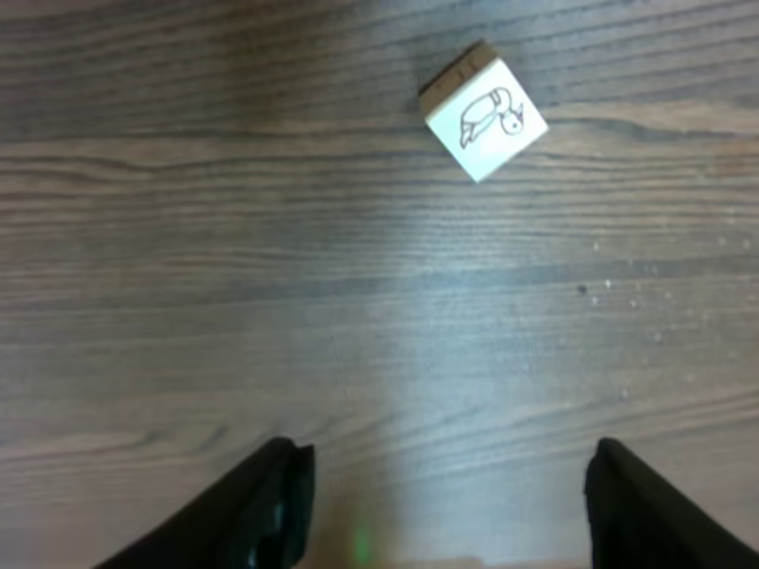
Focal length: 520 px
1. Fingertips to the cream cube at (x=481, y=113): how far?
around 117 mm
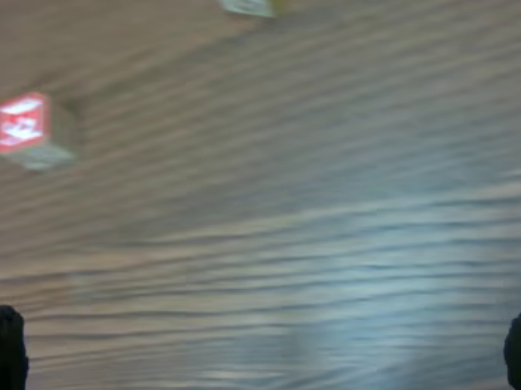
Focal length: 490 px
2. Fingertips to the red-faced cube at (x=34, y=127): how far?
around 212 mm
